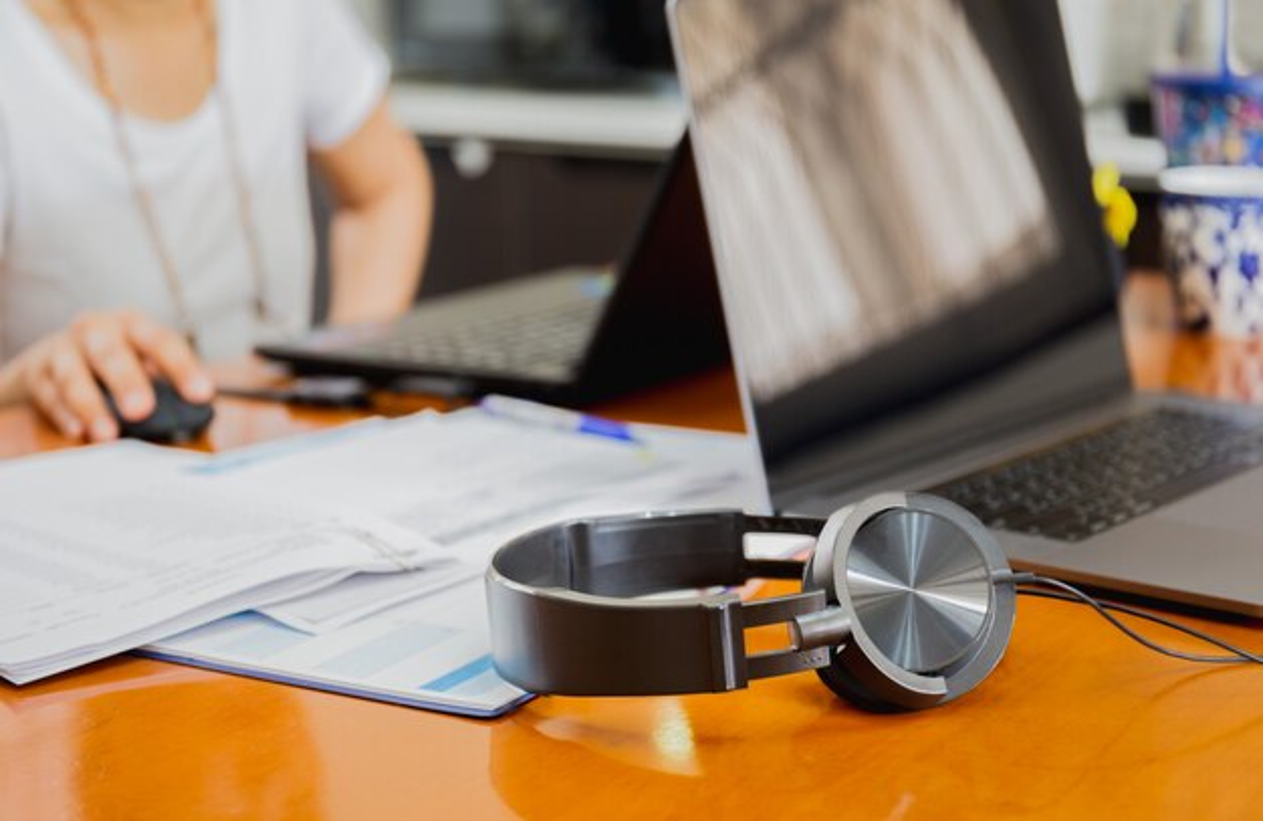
Operator: How far should the jaws open to grab the blue pen at [555, 418]?
Robot: 1 centimeter.
Operator: Could you tell me how long the over-ear headphones at [842, 622] is in the real world?
Robot: 22 centimeters.
Operator: Which is further off, the laptop keyboard at [497, 335] or the over-ear headphones at [842, 622]?
Robot: The laptop keyboard.
